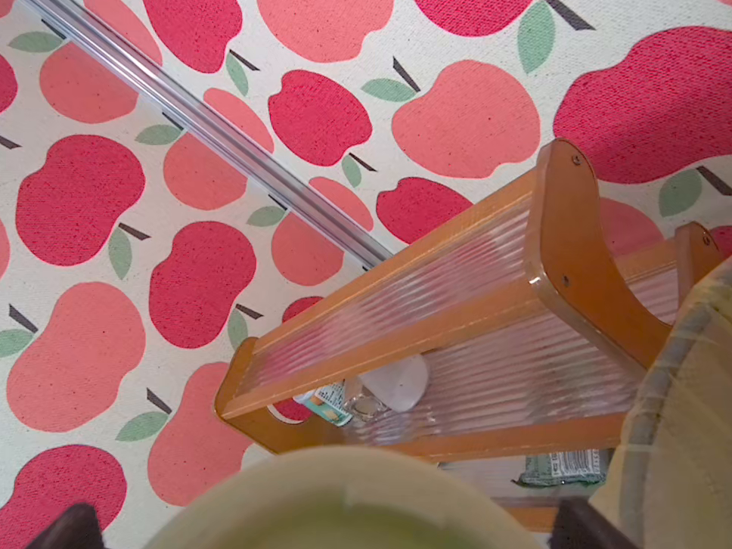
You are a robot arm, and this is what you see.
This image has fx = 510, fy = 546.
straight-line distance the pale green lid at (297, 497) to the spot at (68, 355) = 27.5 inches
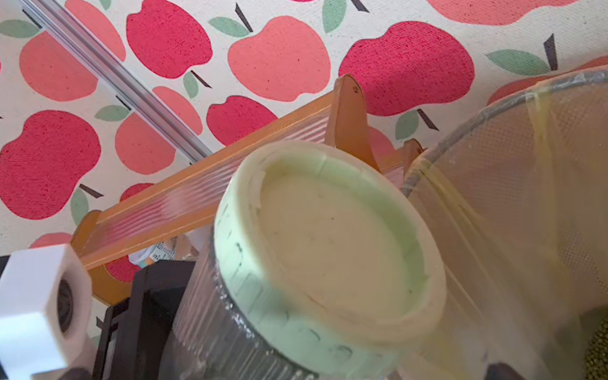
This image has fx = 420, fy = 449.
straight-line distance the spot at (304, 330) to the spot at (263, 286) = 0.6 inches
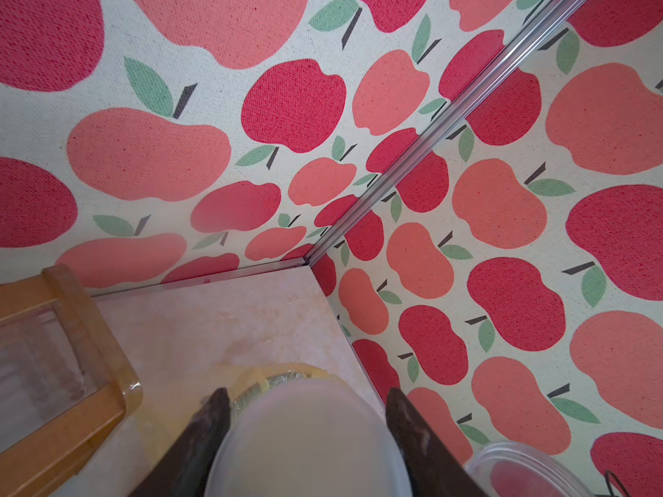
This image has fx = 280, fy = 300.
straight-line distance the spot at (296, 17) to the spot at (604, 366) = 28.5 inches
